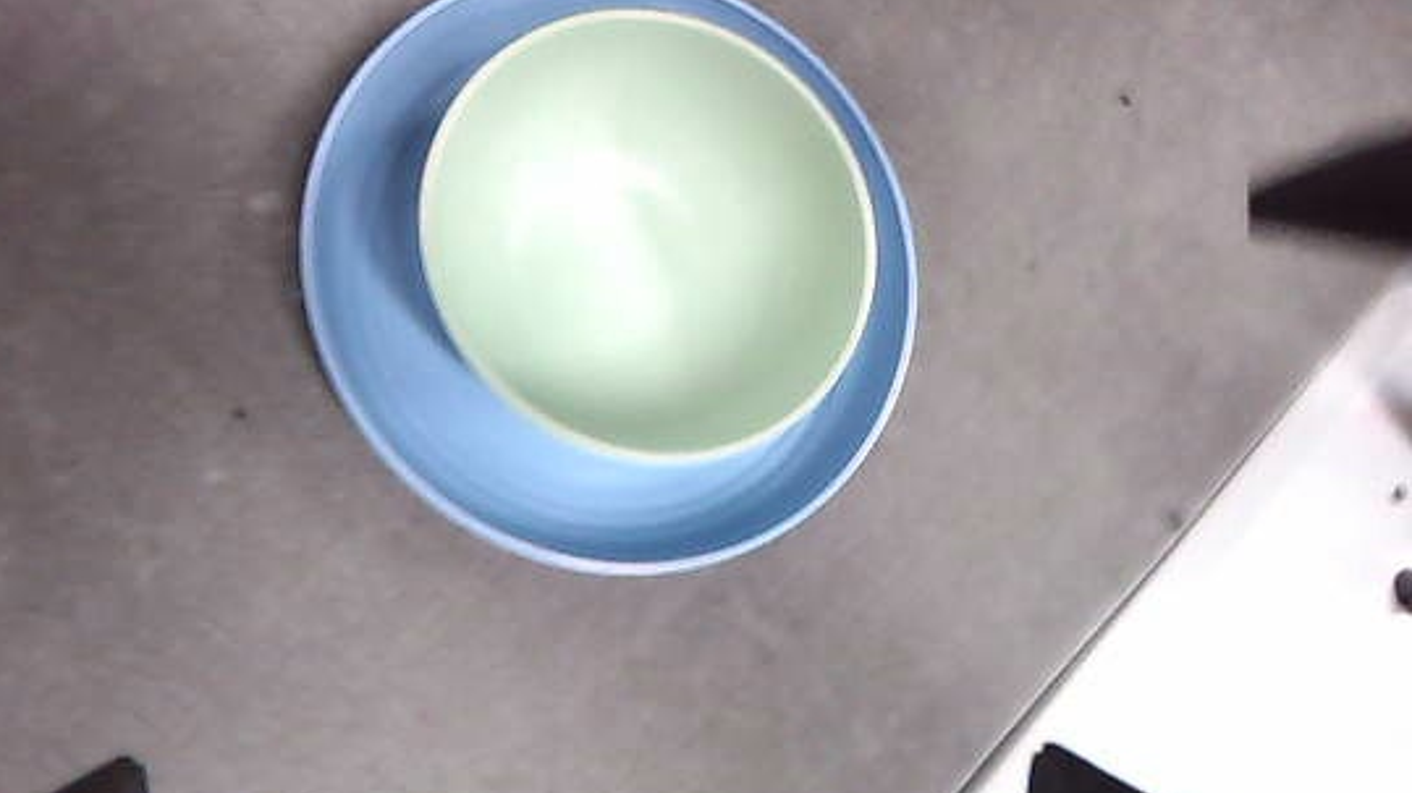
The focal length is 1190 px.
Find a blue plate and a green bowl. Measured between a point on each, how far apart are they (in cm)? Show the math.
Blue plate: pixel (548, 498), depth ≈ 38.4 cm
Green bowl: pixel (653, 234), depth ≈ 40.1 cm
Gap in the image plane ≈ 9.6 cm
Depth gap = 40.1 - 38.4 = 1.7 cm
Distance = √(gap in the image plane² + depth gap²) = √(9.6² + 1.7²) = 9.7 cm
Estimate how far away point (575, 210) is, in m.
0.396
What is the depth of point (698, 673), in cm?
39.4
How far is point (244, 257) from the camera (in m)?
0.379
